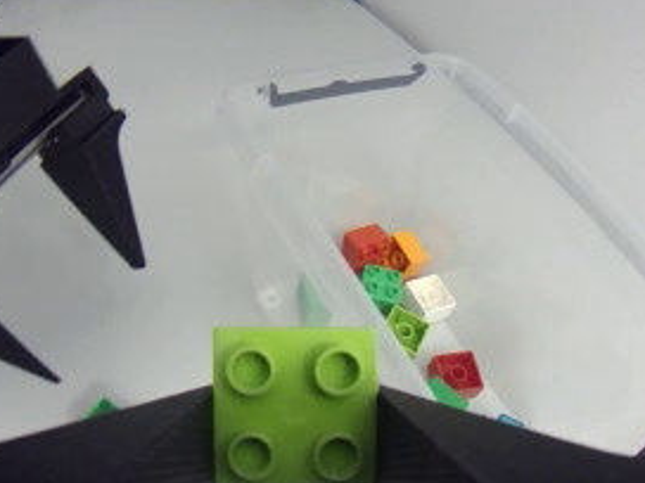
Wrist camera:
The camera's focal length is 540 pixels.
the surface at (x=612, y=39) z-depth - 19 in.
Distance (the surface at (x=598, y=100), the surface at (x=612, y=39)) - 3 in.
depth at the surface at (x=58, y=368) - 14 in.
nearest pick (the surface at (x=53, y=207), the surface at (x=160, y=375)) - The surface at (x=160, y=375).
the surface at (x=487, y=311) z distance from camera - 15 in.
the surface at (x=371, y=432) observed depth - 4 in.
